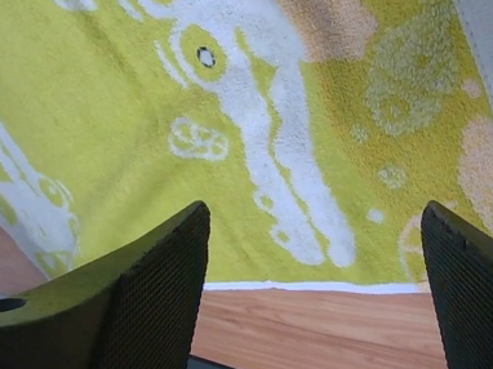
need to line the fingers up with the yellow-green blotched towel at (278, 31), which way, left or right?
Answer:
left
